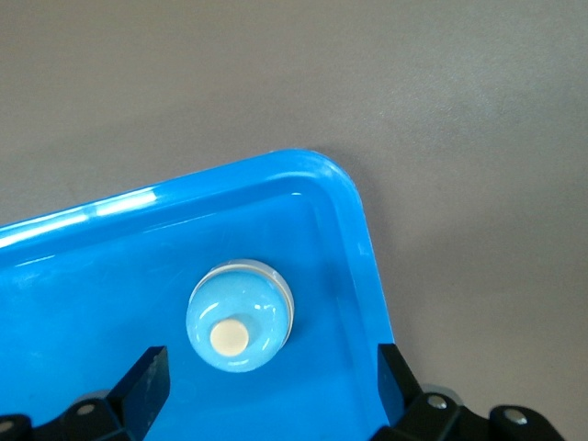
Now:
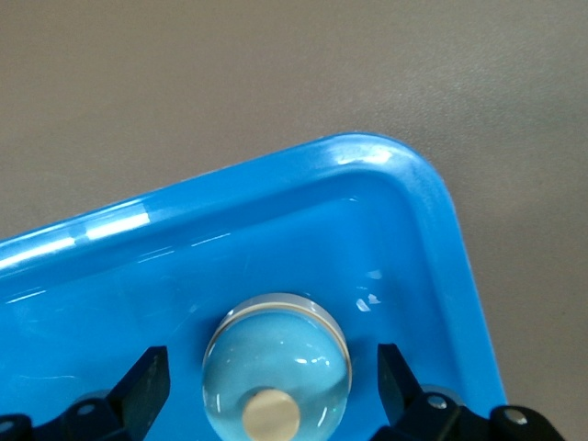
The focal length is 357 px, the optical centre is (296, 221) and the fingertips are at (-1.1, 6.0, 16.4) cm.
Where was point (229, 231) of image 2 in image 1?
[213, 212]
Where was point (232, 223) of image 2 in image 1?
[215, 207]
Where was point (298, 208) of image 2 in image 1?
[264, 198]
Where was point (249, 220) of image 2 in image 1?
[227, 205]
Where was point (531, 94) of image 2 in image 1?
[435, 122]
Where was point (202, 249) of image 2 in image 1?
[192, 225]
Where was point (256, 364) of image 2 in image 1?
[224, 304]
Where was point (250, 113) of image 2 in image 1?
[231, 126]
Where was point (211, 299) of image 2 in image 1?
[198, 260]
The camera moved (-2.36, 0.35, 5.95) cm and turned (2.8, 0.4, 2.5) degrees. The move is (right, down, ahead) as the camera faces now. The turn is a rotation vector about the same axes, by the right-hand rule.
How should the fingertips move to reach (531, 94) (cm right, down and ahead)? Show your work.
In image 1: (435, 122)
Lens distortion: small
Without the rotation = (435, 122) rotated by (-2.8, -0.4, -2.5) degrees = (426, 135)
Disparity in x = 426 − 531 = -105 px
Pixels from centre = 426 − 296 = 130 px
Depth = (focal length × move right − pixels from centre × move ahead) ÷ disparity = (357 × (-2.36) − 130 × 5.95) ÷ (-105) = (-842.52 − 773.5) ÷ (-105) = -1616.02 ÷ (-105) = 15.4 cm
Right of the camera ≈ 10.3 cm
Down from the camera ≈ -5.6 cm
From the fingertips = (right, down, depth) − fingertips = (10.3, -5.6, 15.4) − (-1.1, 6.0, 16.4) = (11.4, -11.6, -1.0) cm
Would the fingertips close on that exact spot? no
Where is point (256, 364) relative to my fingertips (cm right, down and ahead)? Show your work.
In image 1: (224, 304)
Lens distortion: small
Without the rotation = (224, 304) rotated by (-2.8, -0.4, -2.5) degrees = (225, 326)
Disparity in y = 326 − 364 = -38 px
Pixels from centre = 326 − 221 = 105 px
Depth = (focal length × move down − pixels from centre × move ahead) ÷ disparity = (357 × 0.35 − 105 × 5.95) ÷ (-38) = (124.95 − 624.75) ÷ (-38) = -499.8 ÷ (-38) = 13.2 cm
Right of the camera = (x − centre x) × depth ÷ focal length = (256 − 296) × 13.2 ÷ 357 = -1.5 cm
Down from the camera = (y − centre y) × depth ÷ focal length = (364 − 221) × 13.2 ÷ 357 = 5.3 cm
From the fingertips = (right, down, depth) − fingertips = (-1.5, 5.3, 13.2) − (-1.1, 6.0, 16.4) = (-0.4, -0.7, -3.2) cm
Would the fingertips close on that exact spot? maybe
